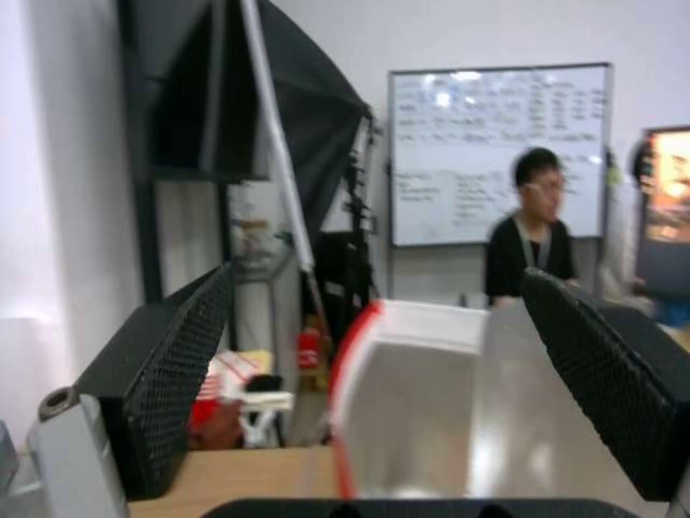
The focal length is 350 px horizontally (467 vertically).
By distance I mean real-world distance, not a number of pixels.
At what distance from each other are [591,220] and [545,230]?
3.702 feet

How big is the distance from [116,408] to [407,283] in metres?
2.684

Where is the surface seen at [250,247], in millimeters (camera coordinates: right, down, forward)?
(-535, -54, 1939)

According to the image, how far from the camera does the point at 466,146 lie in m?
2.341

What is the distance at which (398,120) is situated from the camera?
7.664ft

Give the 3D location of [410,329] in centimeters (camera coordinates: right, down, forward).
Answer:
(5.5, 4.4, 30.1)

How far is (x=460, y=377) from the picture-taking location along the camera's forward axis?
303 millimetres

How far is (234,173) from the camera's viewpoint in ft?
3.439

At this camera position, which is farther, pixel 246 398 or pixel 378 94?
pixel 378 94

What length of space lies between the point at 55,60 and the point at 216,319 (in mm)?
784

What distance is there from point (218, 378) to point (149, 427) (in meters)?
1.167

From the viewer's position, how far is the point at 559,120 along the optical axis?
232.4 centimetres

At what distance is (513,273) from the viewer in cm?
160.9

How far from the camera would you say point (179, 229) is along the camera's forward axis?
1.010 m

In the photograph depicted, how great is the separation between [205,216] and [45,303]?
1.904 ft

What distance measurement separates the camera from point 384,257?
100.02 inches

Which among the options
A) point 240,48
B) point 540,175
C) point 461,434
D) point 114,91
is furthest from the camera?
point 540,175

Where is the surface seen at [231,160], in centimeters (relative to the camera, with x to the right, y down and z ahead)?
(-34.0, -22.4, 102.8)

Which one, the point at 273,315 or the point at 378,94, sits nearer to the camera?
the point at 273,315

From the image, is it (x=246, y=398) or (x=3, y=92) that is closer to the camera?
(x=3, y=92)

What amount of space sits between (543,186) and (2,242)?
1734 millimetres

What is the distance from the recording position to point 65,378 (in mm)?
659

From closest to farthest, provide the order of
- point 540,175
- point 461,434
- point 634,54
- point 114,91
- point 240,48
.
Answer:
1. point 461,434
2. point 114,91
3. point 240,48
4. point 540,175
5. point 634,54
